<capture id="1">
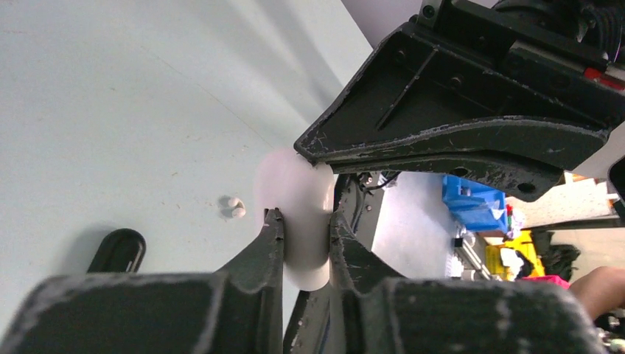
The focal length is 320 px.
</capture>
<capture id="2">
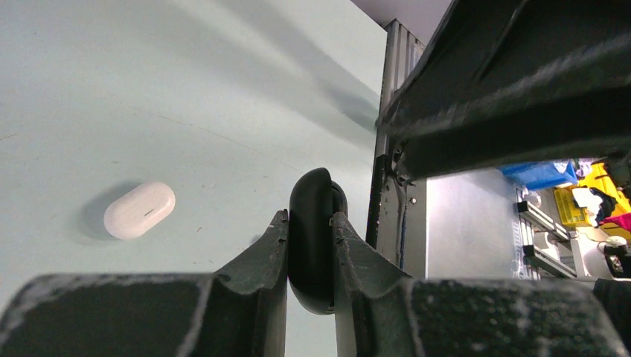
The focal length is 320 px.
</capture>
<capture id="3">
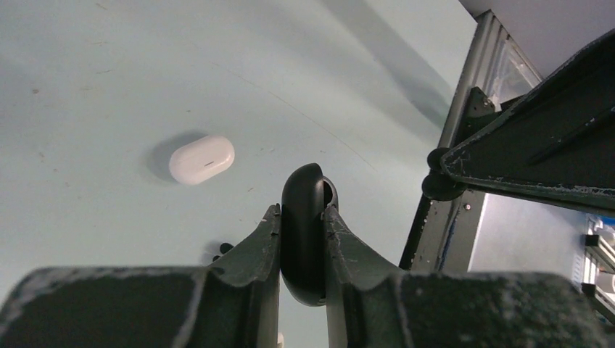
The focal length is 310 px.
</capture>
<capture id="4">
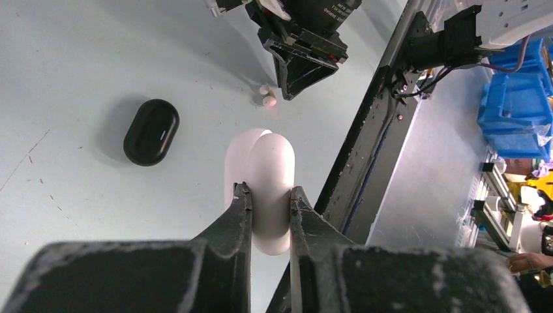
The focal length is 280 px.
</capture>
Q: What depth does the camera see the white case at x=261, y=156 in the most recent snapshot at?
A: Around 13.5 cm.
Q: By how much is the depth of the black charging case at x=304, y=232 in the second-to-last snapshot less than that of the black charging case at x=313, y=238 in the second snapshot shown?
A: 2.3 cm.
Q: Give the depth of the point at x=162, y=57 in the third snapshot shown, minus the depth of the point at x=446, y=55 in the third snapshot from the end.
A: 20.2 cm.
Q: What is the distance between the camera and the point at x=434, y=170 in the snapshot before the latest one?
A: Around 15.6 cm.
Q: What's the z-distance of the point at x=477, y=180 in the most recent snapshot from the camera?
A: Around 77.2 cm.
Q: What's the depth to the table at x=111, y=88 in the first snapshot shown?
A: Around 32.9 cm.
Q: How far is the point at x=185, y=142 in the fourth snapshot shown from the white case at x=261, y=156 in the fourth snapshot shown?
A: Around 19.4 cm.
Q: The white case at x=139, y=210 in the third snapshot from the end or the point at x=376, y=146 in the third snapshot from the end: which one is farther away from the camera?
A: The point at x=376, y=146 in the third snapshot from the end.
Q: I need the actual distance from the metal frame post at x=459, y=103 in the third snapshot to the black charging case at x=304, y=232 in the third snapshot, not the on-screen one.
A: Around 55.8 cm.
